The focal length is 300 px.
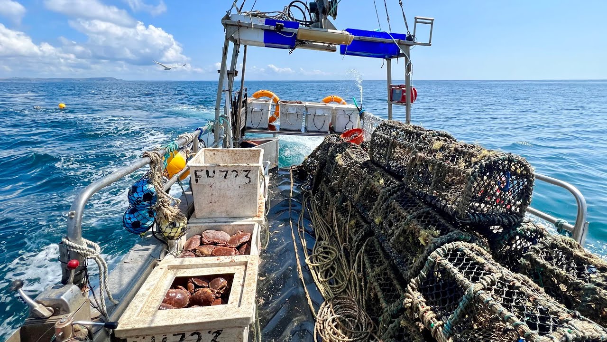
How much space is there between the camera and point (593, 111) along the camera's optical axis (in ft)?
109

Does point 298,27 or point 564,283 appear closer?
point 564,283

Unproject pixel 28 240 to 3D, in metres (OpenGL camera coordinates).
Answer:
(-6.00, -1.51, -6.57)

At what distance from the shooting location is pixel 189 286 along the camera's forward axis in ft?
8.30

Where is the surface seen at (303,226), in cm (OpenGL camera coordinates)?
(0, -89, -482)

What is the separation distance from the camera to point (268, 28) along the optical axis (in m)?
5.50

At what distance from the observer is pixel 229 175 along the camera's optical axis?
3438 millimetres

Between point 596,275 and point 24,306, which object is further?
point 24,306

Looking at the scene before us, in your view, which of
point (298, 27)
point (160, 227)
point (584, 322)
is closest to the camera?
point (584, 322)

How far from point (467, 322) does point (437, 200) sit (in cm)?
120

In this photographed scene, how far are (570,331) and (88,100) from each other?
51.5 meters

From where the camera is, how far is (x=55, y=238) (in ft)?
21.7

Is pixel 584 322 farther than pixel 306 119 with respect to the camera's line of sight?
No

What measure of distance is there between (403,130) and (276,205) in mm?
2651

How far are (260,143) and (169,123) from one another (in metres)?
15.0

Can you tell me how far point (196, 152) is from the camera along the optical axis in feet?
15.4

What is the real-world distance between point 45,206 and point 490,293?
10.4 meters

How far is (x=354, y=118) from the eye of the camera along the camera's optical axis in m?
9.95

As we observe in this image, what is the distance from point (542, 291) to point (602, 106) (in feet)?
175

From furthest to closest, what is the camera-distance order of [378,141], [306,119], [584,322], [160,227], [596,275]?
[306,119] > [378,141] > [160,227] > [596,275] > [584,322]

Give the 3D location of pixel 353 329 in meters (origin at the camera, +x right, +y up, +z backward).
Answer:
(0.47, -1.50, -2.86)

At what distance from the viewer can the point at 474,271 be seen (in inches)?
81.0

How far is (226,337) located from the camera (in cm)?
215
